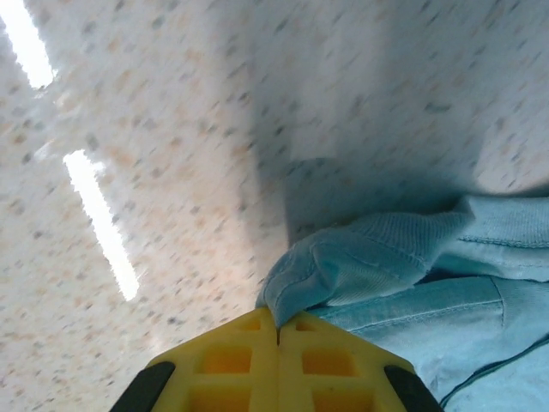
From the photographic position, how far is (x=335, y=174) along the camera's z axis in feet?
0.35

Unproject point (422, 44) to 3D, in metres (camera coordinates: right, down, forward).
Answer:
(0.039, -0.043, 0.088)

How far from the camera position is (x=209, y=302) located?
0.13 meters

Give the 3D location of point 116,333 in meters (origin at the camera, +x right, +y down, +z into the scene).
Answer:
(-0.062, 0.050, 0.129)

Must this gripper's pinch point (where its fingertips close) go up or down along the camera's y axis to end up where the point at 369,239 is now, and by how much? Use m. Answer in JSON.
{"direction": "up", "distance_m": 0.024}

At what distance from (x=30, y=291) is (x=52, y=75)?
7.5 centimetres

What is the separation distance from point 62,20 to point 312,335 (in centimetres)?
9.1

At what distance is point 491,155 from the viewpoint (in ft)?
0.36

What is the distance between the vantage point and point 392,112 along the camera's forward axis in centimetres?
9.7

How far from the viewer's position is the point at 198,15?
0.08m

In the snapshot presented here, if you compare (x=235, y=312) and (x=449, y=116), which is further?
(x=235, y=312)

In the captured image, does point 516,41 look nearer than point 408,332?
Yes

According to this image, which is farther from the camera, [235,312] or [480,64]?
[235,312]

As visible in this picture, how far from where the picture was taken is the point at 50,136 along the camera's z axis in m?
0.09

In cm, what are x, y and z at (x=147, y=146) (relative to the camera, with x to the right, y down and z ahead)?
(-3.5, -1.6, 9.2)

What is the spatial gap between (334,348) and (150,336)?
9.1 cm

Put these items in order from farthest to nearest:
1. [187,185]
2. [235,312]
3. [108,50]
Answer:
[235,312] > [187,185] > [108,50]

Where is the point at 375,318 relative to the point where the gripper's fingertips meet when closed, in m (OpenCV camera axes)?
(0.033, 0.005, 0.021)

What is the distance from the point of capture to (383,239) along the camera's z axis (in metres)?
0.10

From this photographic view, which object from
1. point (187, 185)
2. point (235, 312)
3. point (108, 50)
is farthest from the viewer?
point (235, 312)

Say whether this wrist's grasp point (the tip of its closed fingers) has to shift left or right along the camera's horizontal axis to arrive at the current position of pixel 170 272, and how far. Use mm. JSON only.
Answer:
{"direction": "left", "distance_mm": 38}

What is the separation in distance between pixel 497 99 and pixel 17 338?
18.5 cm

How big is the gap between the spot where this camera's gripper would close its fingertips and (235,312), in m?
0.04

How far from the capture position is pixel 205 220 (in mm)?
108

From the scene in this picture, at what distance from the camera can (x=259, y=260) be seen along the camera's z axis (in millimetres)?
120

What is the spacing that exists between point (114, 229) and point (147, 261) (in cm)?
1.6

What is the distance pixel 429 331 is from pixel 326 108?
88mm
